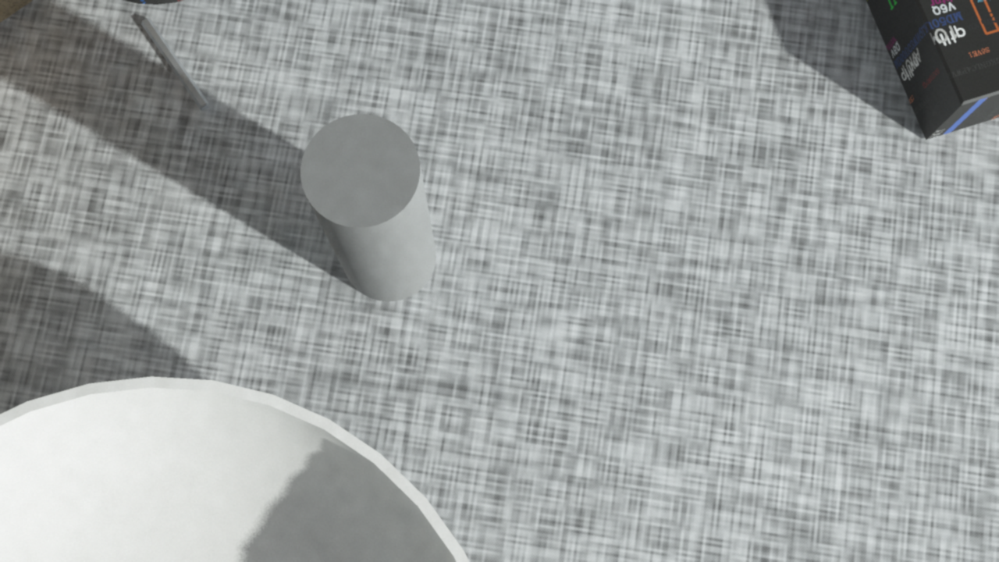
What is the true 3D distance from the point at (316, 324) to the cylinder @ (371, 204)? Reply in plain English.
The segment joining the point at (316, 324) and the cylinder @ (371, 204) has a length of 9.1cm.
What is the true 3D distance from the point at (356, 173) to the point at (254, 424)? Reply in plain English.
The segment joining the point at (356, 173) and the point at (254, 424) has a length of 8.3cm.
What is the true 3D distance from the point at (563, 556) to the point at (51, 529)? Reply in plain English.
The segment joining the point at (563, 556) and the point at (51, 529) has a length of 15.4cm.
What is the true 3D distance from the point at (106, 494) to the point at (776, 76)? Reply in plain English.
The segment joining the point at (106, 494) and the point at (776, 76) has a length of 25.5cm.
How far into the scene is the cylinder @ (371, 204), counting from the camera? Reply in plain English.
The camera sees the cylinder @ (371, 204) at a depth of 29.6cm.
